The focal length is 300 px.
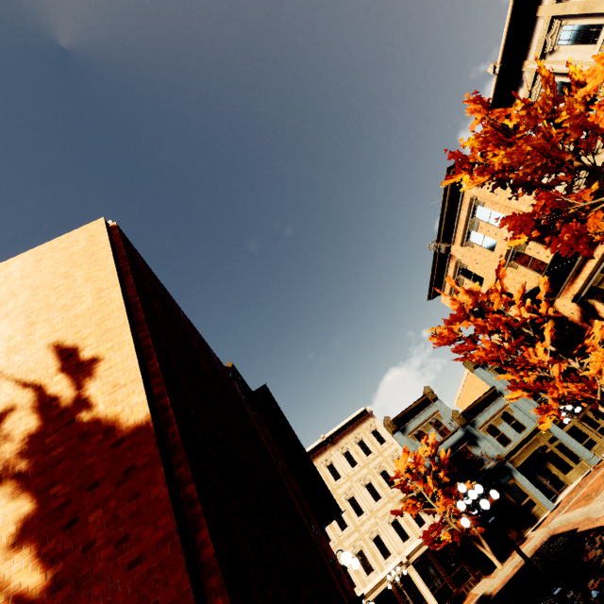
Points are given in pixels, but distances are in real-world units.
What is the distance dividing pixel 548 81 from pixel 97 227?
12536mm

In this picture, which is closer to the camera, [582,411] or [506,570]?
[506,570]

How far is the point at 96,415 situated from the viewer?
3.55 meters

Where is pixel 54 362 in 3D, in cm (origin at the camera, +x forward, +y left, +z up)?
(430, 353, -87)

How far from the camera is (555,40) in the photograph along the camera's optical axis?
1205 centimetres

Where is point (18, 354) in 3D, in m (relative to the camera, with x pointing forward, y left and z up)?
(4.59, 4.31, -0.80)

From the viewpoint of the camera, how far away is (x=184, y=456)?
3238mm

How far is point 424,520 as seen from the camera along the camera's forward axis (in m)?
22.8

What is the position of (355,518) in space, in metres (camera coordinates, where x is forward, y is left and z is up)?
(23.73, -4.19, -17.02)

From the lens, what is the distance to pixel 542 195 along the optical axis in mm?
8797

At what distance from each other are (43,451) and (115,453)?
0.94 metres

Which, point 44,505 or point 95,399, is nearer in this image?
point 44,505

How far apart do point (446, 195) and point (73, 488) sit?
21.8 m

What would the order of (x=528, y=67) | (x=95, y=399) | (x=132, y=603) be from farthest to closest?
(x=528, y=67), (x=95, y=399), (x=132, y=603)

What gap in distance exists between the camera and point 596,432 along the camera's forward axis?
17156 mm

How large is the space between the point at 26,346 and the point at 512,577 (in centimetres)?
2388

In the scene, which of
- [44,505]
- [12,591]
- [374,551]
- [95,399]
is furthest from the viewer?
[374,551]

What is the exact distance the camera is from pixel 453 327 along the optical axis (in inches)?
726

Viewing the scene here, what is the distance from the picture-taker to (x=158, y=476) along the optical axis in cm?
294

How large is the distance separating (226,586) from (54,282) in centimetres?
594

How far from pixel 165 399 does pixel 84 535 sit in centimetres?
140

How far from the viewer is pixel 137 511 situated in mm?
2764

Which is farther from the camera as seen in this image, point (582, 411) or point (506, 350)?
point (582, 411)
